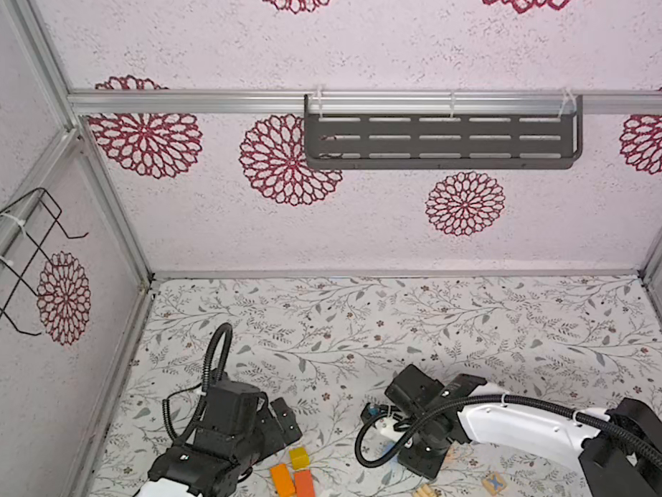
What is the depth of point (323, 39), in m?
0.88
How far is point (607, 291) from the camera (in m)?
1.21
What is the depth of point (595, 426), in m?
0.53
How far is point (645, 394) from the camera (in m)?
1.03
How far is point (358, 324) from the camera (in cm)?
114.6
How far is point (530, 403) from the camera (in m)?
0.60
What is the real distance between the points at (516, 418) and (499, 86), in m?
0.64
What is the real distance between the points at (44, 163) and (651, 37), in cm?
103.4
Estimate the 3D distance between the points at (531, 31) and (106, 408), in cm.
103.4
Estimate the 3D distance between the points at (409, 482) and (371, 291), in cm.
46.0
